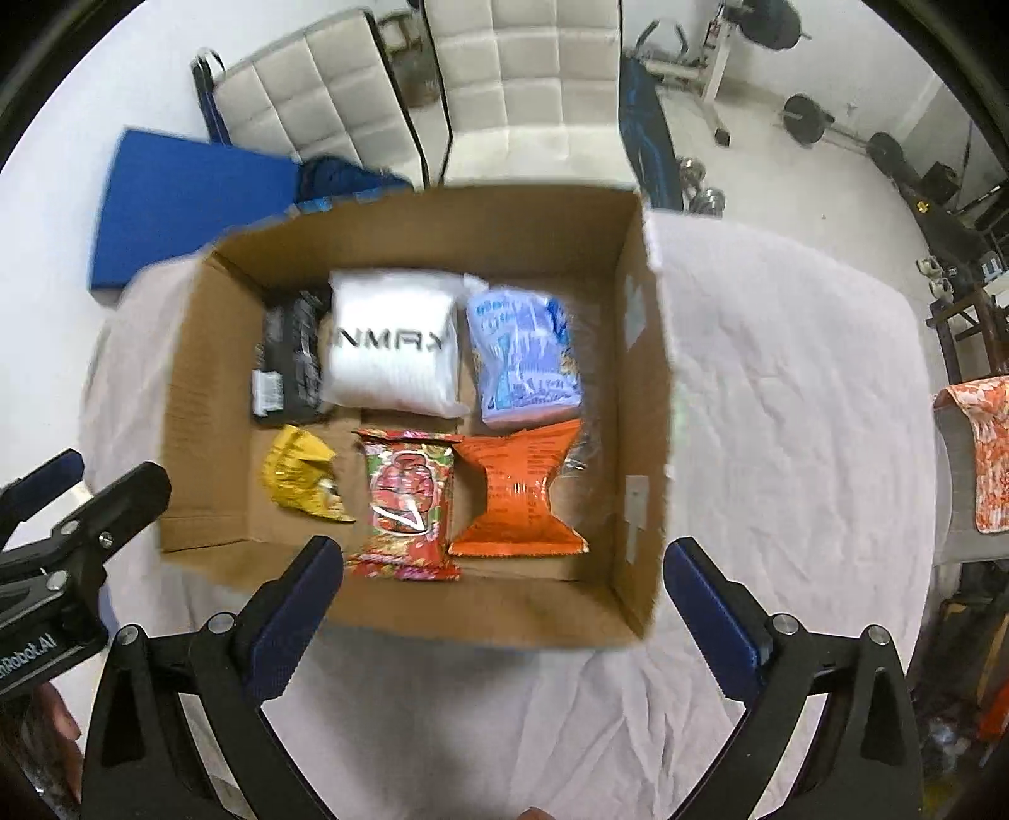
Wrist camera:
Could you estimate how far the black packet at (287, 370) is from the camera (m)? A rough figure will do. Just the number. 0.29
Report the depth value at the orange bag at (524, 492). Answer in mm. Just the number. 220
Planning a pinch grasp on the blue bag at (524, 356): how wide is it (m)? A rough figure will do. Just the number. 0.07
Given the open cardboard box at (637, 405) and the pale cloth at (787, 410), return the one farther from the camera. pale cloth
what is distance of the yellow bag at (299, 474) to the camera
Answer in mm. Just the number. 241
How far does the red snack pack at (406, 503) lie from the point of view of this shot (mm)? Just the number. 253
